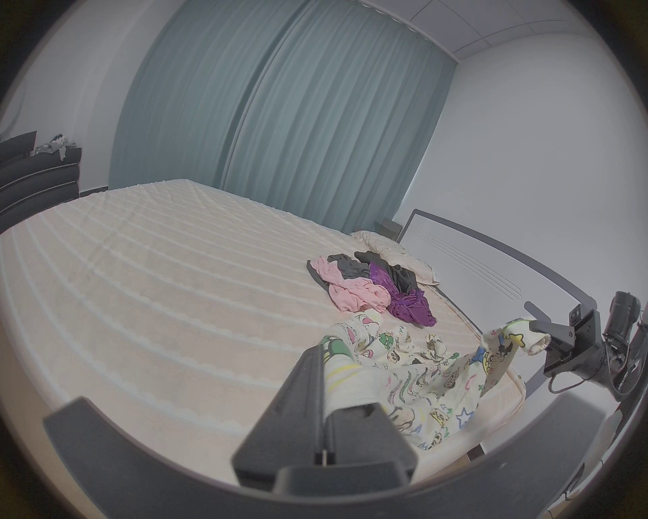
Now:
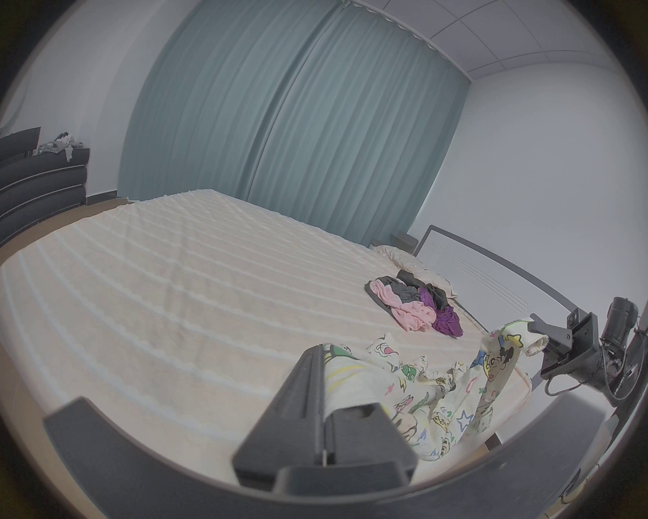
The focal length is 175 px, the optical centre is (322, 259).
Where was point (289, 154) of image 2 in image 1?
[263, 141]
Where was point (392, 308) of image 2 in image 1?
[330, 285]
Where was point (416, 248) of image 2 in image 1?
[400, 234]
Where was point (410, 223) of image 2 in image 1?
[395, 209]
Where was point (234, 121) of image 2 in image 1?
[210, 113]
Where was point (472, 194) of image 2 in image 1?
[458, 173]
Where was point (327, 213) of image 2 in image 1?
[303, 199]
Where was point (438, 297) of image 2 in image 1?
[403, 279]
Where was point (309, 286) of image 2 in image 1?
[230, 254]
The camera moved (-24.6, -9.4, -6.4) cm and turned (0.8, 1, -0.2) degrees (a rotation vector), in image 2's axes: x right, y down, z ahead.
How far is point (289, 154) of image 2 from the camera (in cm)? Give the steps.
Same point in image 1: (263, 141)
Lens distortion: too large to triangulate
Depth by eye ≈ 136.7 cm
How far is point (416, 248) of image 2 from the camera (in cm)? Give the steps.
Same point in image 1: (400, 234)
Lens distortion: too large to triangulate
Depth by eye ≈ 163.8 cm
